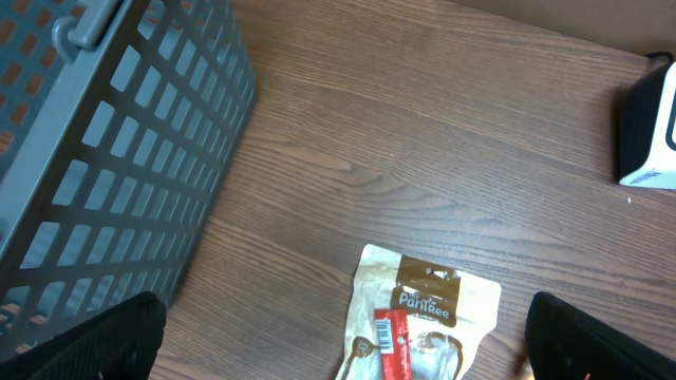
> If the gripper wants to line up with the barcode at pixel x=383, y=326, which way should it move laterally?
right
> Which direction, right or left, takes the gripper farther from the packet at pixel x=447, y=299?
left
> To avoid the barcode at pixel x=383, y=326, does the gripper need to move down or up in the image?
up
